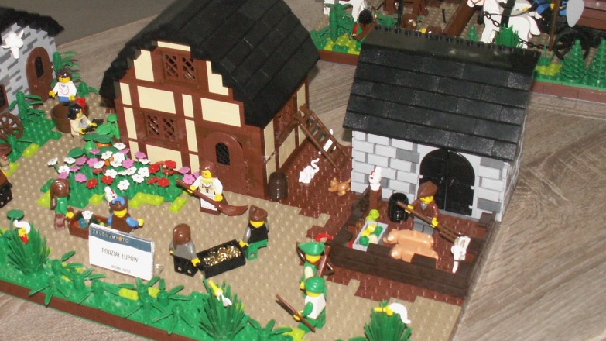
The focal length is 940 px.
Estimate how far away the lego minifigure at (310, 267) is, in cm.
63.9
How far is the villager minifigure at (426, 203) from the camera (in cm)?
68.3
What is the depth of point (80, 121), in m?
0.825
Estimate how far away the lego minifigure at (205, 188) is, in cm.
72.1
